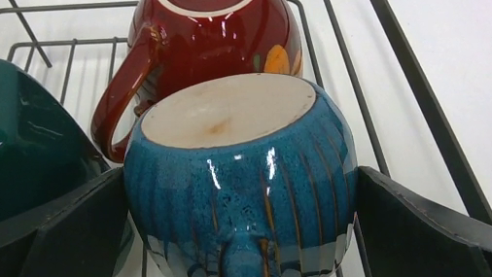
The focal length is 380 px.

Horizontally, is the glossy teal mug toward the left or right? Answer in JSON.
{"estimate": "left"}
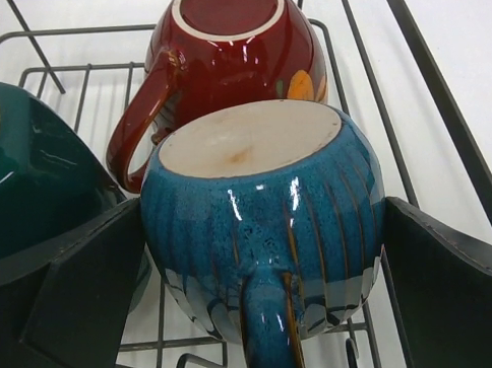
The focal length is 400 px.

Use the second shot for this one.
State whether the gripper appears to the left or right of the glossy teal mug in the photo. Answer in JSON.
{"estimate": "right"}
